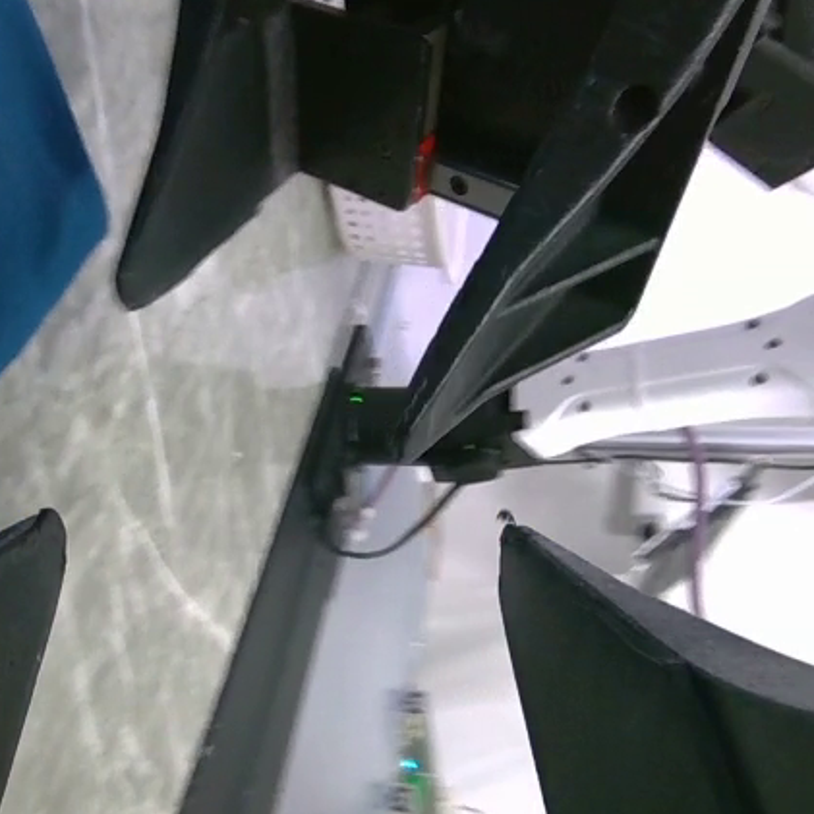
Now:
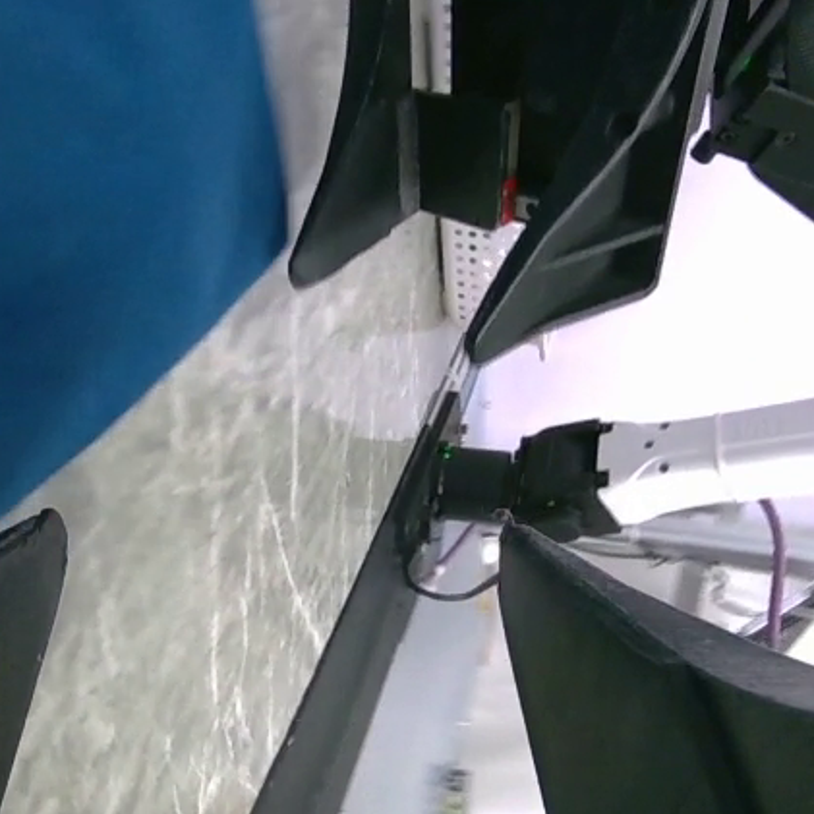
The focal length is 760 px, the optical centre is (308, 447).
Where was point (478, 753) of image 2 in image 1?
[438, 660]
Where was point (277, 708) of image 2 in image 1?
[183, 725]
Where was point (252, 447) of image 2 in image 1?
[97, 469]
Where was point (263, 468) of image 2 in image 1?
[118, 486]
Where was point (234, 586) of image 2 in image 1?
[100, 627]
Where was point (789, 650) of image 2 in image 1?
[722, 534]
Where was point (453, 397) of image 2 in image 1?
[361, 330]
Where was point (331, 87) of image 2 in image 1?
[141, 17]
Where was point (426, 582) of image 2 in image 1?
[352, 537]
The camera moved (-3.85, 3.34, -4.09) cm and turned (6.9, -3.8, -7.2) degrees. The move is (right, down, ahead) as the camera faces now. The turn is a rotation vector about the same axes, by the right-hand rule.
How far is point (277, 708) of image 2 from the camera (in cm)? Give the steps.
In image 1: (183, 725)
Lens distortion: small
Without the rotation = (183, 725) rotated by (-6.9, 3.8, 7.2) degrees = (188, 814)
Shift in y = 814 - 708 = 106 px
Pixels from centre = 814 - 447 = 367 px
Depth = (focal length · move down - pixels from centre · move ahead) / shift = (760 · 3.34 - 367 · (-4.09)) / 106 = (2538.4 - (-1501.03)) / 106 = 4039.43 / 106 = 38.1 cm
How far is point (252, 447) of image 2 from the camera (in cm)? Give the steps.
In image 1: (97, 469)
Lens distortion: small
Without the rotation = (97, 469) rotated by (-6.9, 3.8, 7.2) degrees = (142, 537)
Shift in x = 142 - 252 = -110 px
Pixels from centre = 142 - 308 = -166 px
Depth = (focal length · move right - pixels from centre · move ahead) / shift = (760 · (-3.85) - (-166) · (-4.09)) / (-110) = (-2926 - 678.94) / (-110) = -3604.94 / (-110) = 32.8 cm
